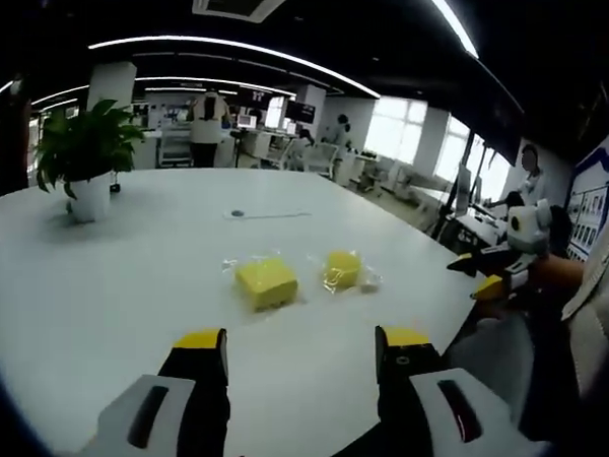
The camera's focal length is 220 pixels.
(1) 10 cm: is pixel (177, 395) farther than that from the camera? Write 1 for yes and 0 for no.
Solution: 0
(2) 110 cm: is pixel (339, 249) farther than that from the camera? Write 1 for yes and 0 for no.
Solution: 0
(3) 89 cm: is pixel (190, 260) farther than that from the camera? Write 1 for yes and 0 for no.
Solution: 0
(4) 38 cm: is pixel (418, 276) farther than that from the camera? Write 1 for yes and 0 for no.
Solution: 1
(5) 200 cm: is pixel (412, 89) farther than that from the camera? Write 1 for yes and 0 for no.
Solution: 1
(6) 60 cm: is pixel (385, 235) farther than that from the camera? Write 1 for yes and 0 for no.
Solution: 1
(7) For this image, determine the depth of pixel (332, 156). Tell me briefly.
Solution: Maybe 336 cm.
